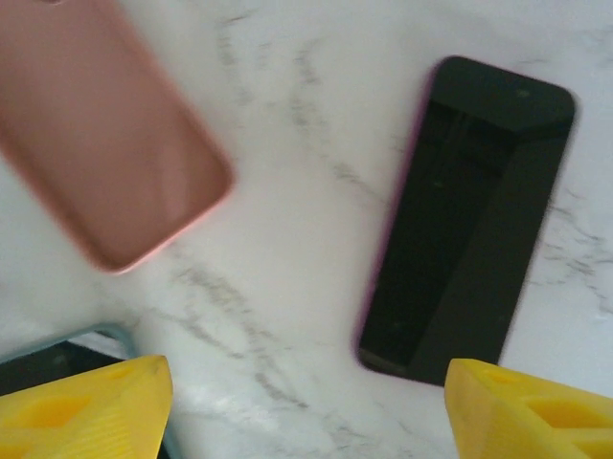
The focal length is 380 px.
**Question:** distance camera the point at <371, 427>
(Unit: centimeters) Tell me briefly.
**Answer:** Around 18.4 cm.

**Question:** Checking: how far is the white marble tabletop located at <316, 115> from my camera right now? (Unit: centimeters) Tell me briefly.
**Answer:** It's 16.9 cm away.

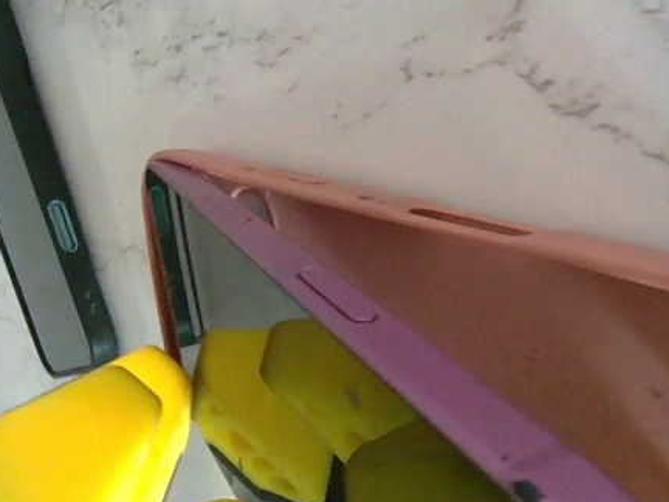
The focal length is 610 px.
**Question:** distance camera the point at <600, 332>
(Unit: centimeters) Tell me briefly.
**Answer:** Around 8.3 cm.

**Question:** Checking: how far is the point at <298, 378> from my camera right now? (Unit: centimeters) Tell me briefly.
**Answer:** It's 10.3 cm away.

